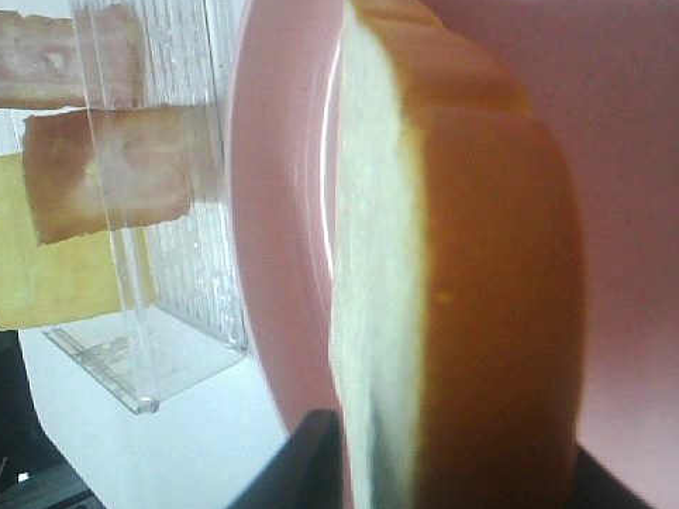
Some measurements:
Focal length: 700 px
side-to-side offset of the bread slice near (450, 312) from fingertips right by 0.003 m
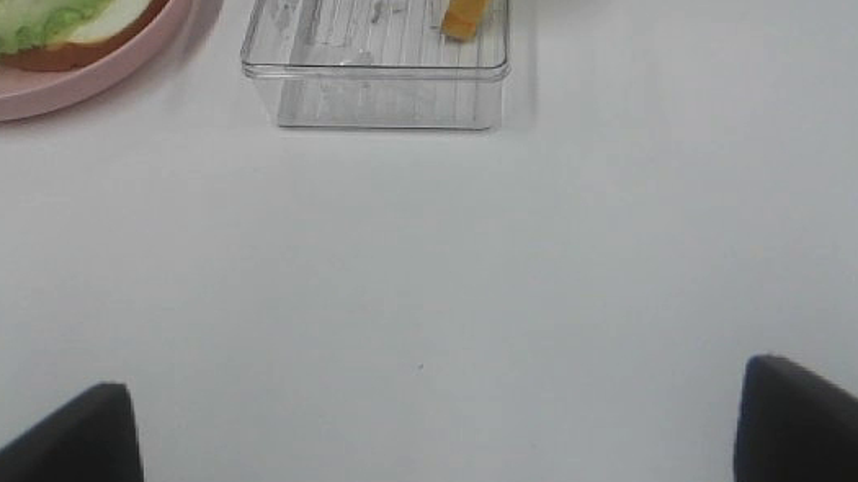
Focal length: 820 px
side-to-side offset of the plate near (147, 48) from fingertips left by 0.142 m
